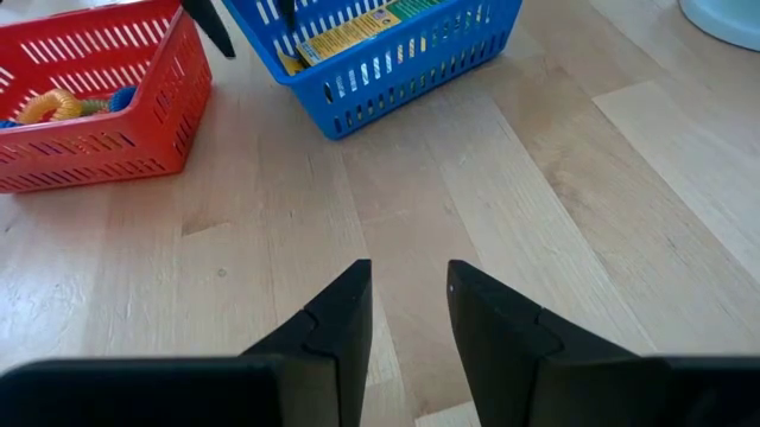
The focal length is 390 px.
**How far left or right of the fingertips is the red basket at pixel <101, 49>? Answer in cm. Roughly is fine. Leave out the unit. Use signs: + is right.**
-20

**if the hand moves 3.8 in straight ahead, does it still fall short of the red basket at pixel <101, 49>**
Yes.

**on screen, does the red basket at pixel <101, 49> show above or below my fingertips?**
Above.

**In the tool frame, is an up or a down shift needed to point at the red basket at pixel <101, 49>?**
up

